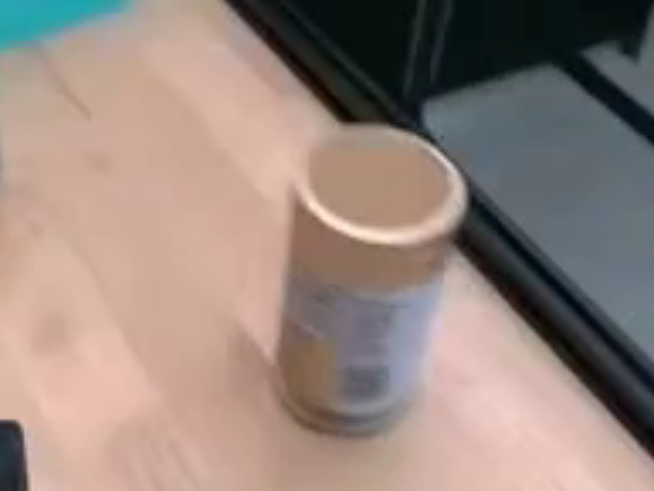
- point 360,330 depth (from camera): 38.6 cm
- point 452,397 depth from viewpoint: 45.2 cm
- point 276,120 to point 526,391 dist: 19.9 cm
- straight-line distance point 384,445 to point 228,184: 16.3 cm
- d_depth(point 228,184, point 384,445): 9.9 cm
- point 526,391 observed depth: 45.9 cm
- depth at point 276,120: 56.9 cm
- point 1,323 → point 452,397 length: 19.1 cm
